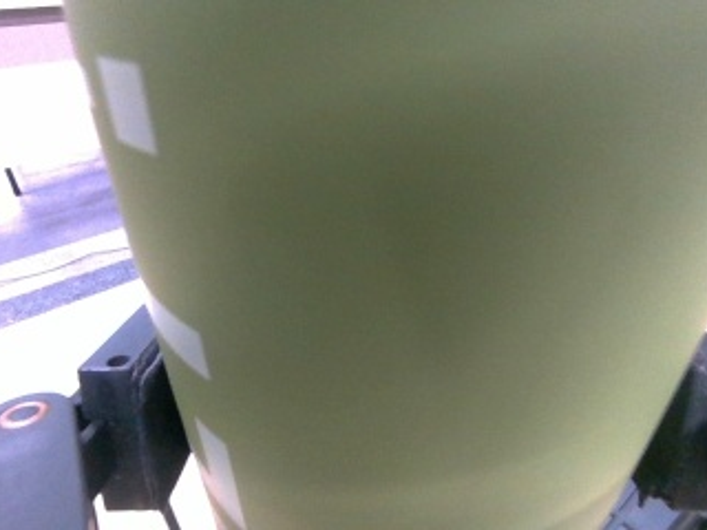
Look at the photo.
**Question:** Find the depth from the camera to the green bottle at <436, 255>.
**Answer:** 41 mm.

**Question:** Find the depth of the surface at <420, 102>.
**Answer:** 35 mm.

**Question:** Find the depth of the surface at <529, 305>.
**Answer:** 44 mm.

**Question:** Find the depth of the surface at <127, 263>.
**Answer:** 1499 mm.

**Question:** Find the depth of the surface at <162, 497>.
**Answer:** 75 mm.

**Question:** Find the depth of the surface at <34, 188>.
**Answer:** 1891 mm.

